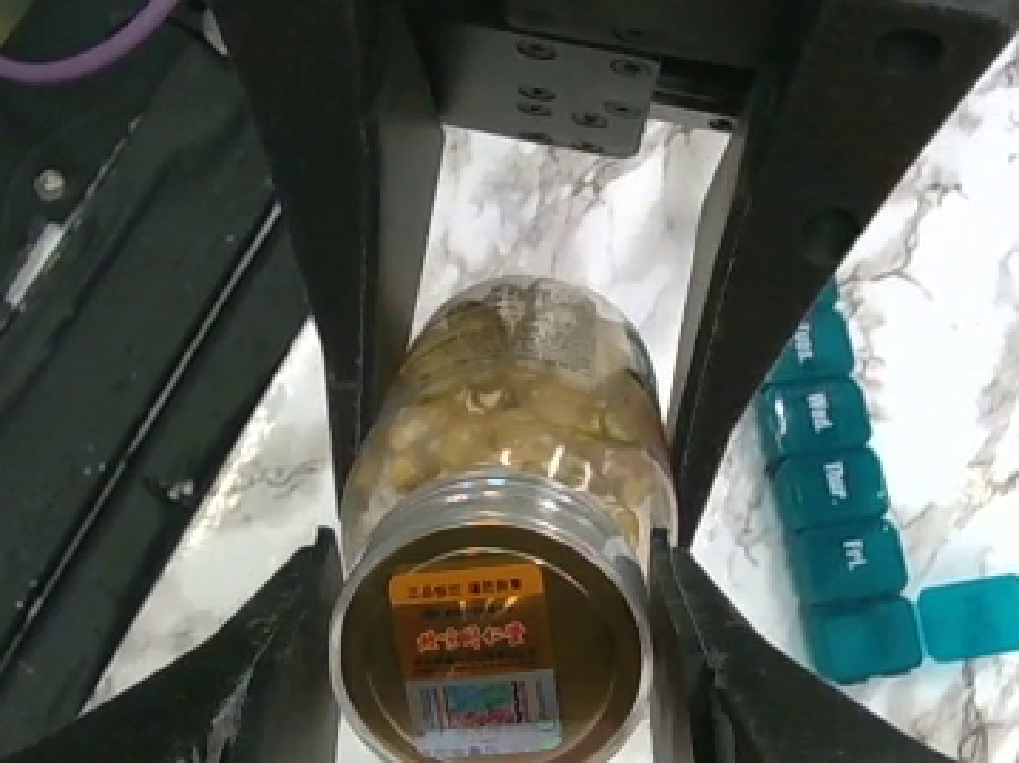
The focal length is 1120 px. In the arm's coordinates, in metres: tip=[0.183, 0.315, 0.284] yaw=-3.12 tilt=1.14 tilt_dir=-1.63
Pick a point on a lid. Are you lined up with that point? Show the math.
Lid: pixel (489, 653)
Where the gripper would land if lowered straight down: (498, 581)
Error right in the image ≈ -0.002 m
Error up in the image ≈ -0.010 m
Image right, in the arm's axes = (cos(yaw), sin(yaw)) = (cos(-3.12), sin(-3.12)) = (-1.000, -0.022)
Image up, in the arm's axes = (-sin(yaw), cos(yaw)) = (0.022, -1.000)
Move = error right × image right + error up × image up = -0.002 × (-1.000, -0.022) + (-0.010) × (0.022, -1.000) = (0.002, 0.010) m
Target = tip + move = (0.183, 0.315) + (0.002, 0.010) = (0.185, 0.325) m
Distance to move = √(0.002² + 0.010²) = 0.010 m
Lined up (within 0.02 m)? 0.010 < 0.02, so yes
